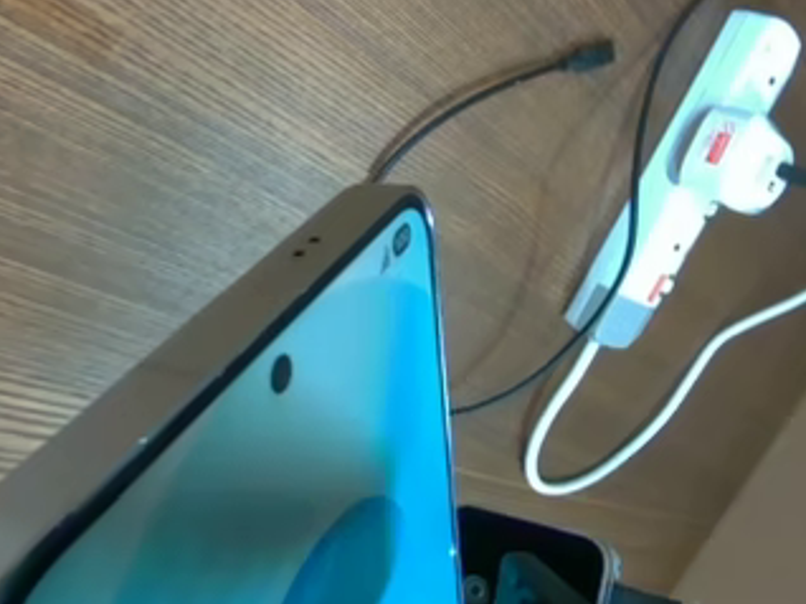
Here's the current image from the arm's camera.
The white plug near [736, 153] is approximately 5 centimeters in width.
The depth of the white plug near [736, 153] is 43 centimeters.
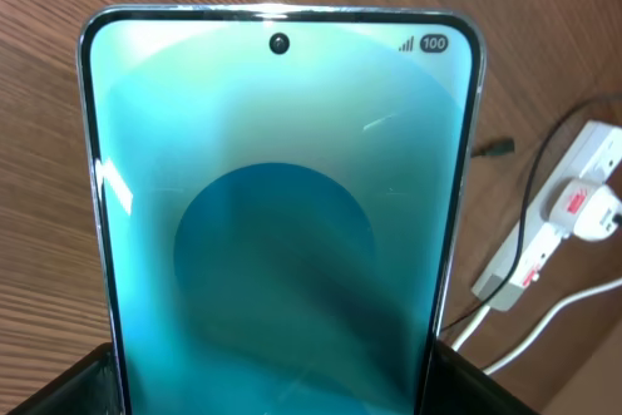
The depth of the phone is 7 centimeters.
